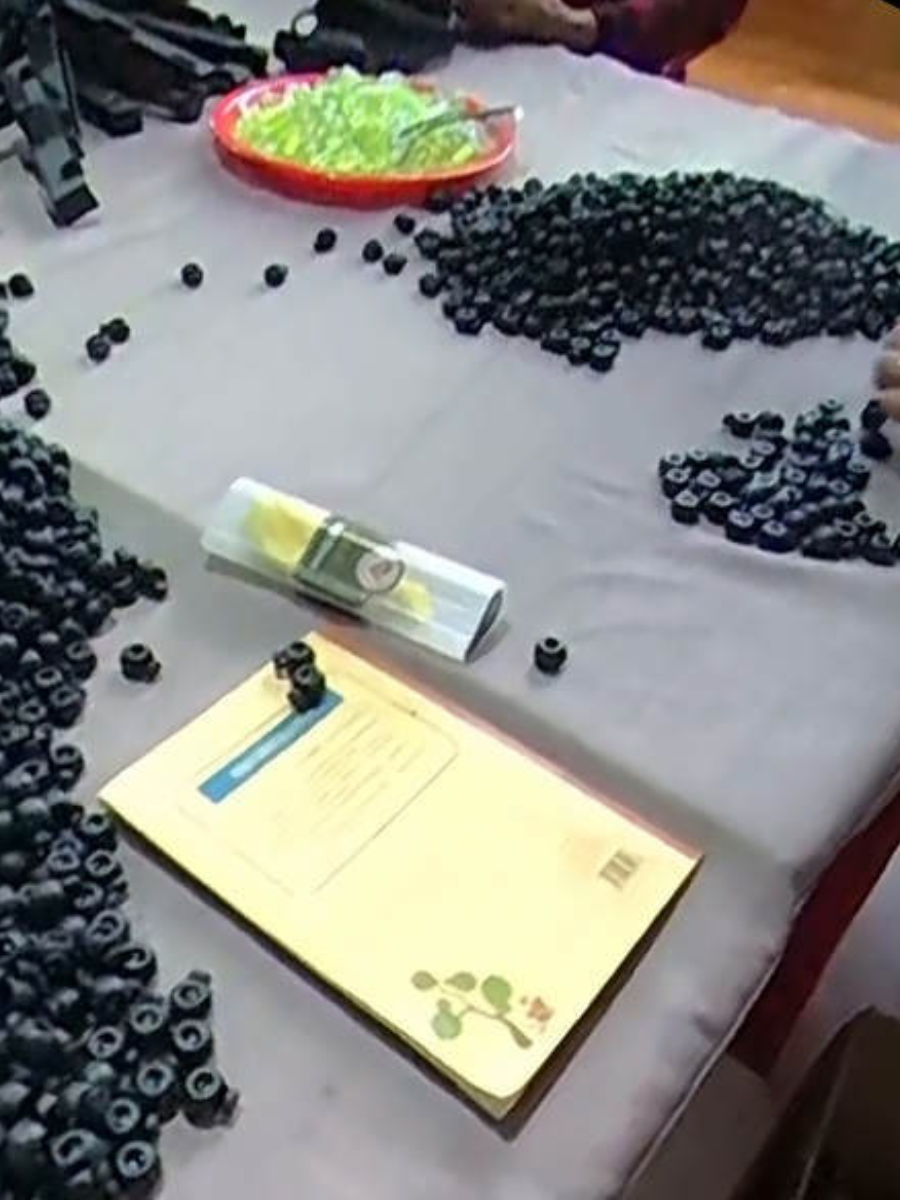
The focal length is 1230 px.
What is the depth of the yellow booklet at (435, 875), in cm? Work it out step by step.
Endpoints: (219, 700), (599, 997)
True size ≈ 19.6 cm
Size in pixels = √((599 − 219)² + (997 − 700)²) = 482 px
Depth = focal length × true size ÷ size in pixels = 1230 × 19.6 ÷ 482 = 50.0 cm
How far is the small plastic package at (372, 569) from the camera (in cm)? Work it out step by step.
Endpoints: (214, 509), (495, 625)
True size ≈ 14.7 cm
Size in pixels = √((495 − 214)² + (625 − 509)²) = 304 px
Depth = focal length × true size ÷ size in pixels = 1230 × 14.7 ÷ 304 = 59.5 cm
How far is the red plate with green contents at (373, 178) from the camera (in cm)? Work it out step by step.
Endpoints: (209, 125), (515, 145)
True size ≈ 25.4 cm
Size in pixels = √((515 − 209)² + (145 − 125)²) = 307 px
Depth = focal length × true size ÷ size in pixels = 1230 × 25.4 ÷ 307 = 101.8 cm
